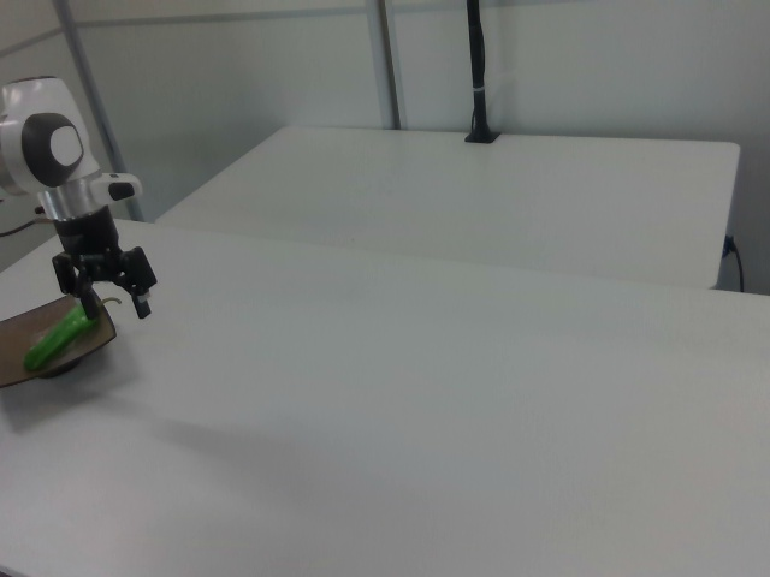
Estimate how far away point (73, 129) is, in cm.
92.4
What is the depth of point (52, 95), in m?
0.924
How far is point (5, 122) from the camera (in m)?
0.860
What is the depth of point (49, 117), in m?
0.894
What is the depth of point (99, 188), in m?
0.986
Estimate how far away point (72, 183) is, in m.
0.963
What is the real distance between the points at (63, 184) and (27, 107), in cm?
11.2
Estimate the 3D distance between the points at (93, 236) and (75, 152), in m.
0.132
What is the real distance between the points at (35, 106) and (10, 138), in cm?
6.6
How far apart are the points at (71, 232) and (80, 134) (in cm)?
13.3
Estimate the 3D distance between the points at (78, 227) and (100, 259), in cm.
6.0
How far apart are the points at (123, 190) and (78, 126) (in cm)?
9.9
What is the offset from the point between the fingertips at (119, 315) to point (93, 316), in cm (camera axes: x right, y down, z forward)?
-4.3, 0.2, 1.0
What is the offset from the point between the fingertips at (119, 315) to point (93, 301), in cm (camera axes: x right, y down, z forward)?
-4.4, -2.1, 1.1
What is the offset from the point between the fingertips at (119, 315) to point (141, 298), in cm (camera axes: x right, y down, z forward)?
4.5, -2.6, -3.7
